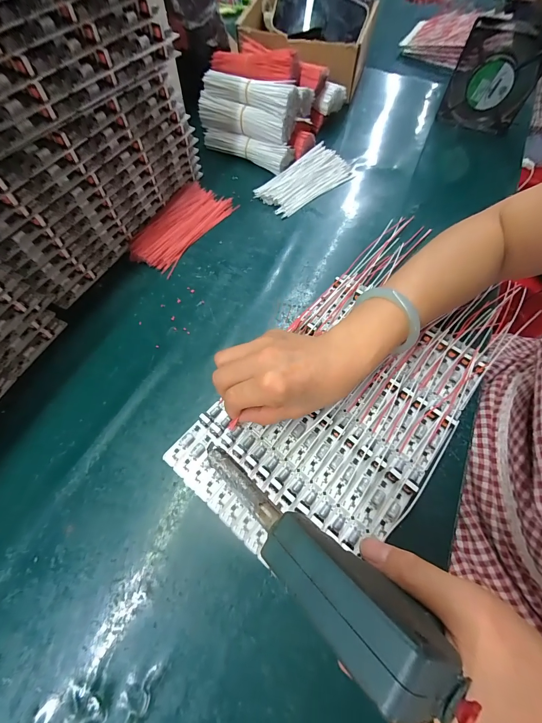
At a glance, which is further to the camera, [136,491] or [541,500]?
[136,491]

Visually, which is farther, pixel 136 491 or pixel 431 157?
pixel 431 157

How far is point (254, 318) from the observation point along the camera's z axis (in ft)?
1.162

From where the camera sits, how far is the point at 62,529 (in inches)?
10.10

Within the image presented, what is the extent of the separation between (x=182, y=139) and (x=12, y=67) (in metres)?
0.201

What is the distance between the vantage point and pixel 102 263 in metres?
0.379

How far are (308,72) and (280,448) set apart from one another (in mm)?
560

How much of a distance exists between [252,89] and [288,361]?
43.3cm

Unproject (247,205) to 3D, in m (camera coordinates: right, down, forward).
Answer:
(-0.035, -0.233, 0.447)

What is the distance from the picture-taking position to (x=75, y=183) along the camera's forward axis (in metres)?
0.306

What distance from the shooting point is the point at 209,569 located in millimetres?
246

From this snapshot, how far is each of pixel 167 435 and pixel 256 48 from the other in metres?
0.604

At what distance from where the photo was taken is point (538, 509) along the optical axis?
22.1 cm

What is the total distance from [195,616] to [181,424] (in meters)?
0.153

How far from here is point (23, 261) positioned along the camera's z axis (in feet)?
0.960

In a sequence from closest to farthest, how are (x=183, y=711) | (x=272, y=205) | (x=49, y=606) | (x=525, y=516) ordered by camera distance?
1. (x=183, y=711)
2. (x=49, y=606)
3. (x=525, y=516)
4. (x=272, y=205)

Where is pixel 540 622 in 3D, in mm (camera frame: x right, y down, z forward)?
(248, 240, 276)

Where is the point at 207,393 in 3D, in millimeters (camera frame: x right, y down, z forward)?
(-66, 33, 310)

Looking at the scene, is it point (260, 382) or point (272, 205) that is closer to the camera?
point (260, 382)

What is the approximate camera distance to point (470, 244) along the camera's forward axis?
28.7cm

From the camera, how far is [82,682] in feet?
0.703

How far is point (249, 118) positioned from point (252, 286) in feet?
0.894

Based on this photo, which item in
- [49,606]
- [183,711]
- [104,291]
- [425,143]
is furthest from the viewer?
[425,143]
